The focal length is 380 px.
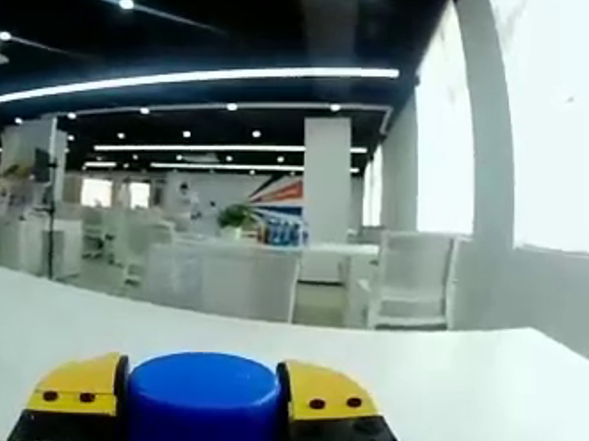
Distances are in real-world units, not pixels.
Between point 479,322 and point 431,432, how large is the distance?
2039 mm

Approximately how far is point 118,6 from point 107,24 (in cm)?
29.7

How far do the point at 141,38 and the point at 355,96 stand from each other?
2.80 meters

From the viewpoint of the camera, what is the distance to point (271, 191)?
197.89 inches

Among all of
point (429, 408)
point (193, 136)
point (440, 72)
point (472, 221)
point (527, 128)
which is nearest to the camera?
point (429, 408)

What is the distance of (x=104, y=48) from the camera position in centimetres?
322.1

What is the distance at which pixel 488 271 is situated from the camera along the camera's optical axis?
2.14m

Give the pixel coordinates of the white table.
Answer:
(547, 406)

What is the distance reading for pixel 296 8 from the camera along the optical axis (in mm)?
2976

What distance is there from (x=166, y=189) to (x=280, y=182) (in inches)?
60.34

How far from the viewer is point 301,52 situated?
369.3 cm

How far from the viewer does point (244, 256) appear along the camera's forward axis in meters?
1.08

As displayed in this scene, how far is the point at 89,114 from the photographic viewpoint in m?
4.34

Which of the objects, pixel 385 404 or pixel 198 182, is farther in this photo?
pixel 198 182

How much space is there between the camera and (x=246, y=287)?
3.458 feet

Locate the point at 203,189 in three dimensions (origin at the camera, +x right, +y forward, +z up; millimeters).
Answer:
(-1192, 4859, 408)

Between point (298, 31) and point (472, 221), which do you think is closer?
point (472, 221)

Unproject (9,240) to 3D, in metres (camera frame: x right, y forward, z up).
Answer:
(-2.895, 3.089, -0.297)
